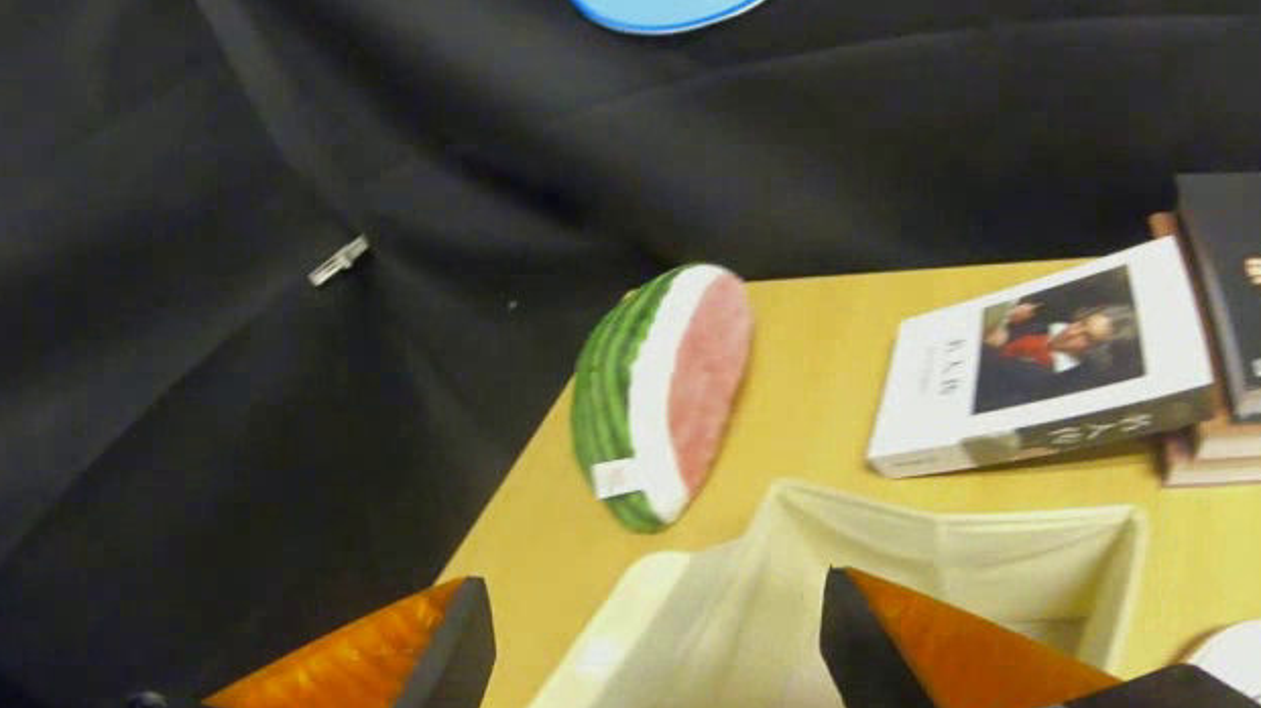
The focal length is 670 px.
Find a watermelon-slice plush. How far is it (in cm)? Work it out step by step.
Location: (664, 359)
Opposite edges: (576, 365), (729, 416)
Size in the image = sqrt((729 - 576)**2 + (416 - 365)**2) = 161 px
Physical size ~ 14.7 cm
Distance from the camera = focal length * physical size / size in the image = 670 * 14.7 / 161 = 61.2 cm
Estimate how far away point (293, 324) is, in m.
0.876
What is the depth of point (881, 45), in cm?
62.0
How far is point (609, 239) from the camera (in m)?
0.908
